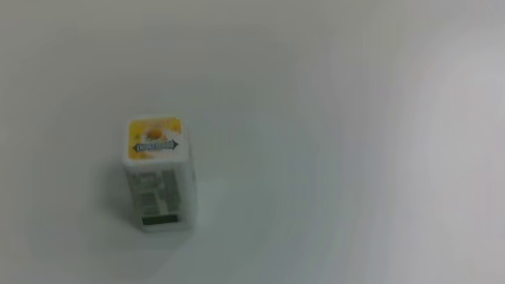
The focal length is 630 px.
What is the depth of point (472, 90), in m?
0.513
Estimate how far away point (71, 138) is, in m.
0.502
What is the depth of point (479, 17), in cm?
56.3
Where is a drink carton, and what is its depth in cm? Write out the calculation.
Location: (156, 173)
Edges: (125, 178), (194, 168)
Apparent span = √((194 - 125)² + (178 - 168)²) = 70 px
True span ≈ 4.3 cm
Depth = focal length × true span / apparent span = 630 × 4.3 / 70 = 38.7 cm
